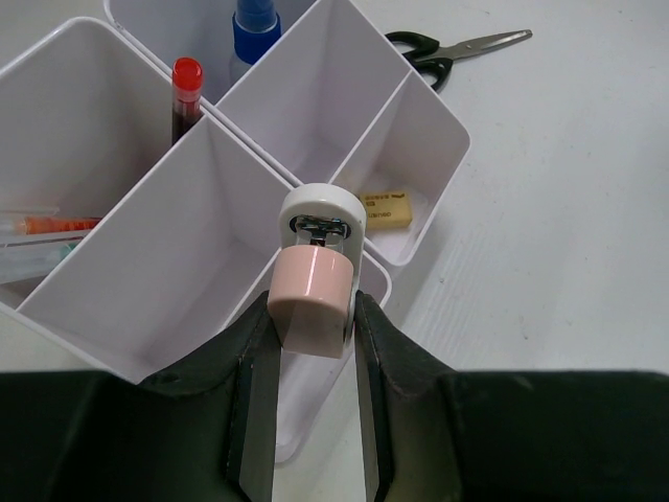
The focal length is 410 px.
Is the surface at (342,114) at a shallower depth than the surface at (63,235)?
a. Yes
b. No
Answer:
b
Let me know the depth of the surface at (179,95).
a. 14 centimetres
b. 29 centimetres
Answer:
a
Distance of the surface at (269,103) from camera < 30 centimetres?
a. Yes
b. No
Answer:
a
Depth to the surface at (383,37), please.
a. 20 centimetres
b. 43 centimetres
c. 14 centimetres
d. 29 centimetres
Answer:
a
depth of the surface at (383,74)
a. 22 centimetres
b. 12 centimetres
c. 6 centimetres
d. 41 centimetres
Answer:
a
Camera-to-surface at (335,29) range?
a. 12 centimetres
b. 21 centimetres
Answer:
b
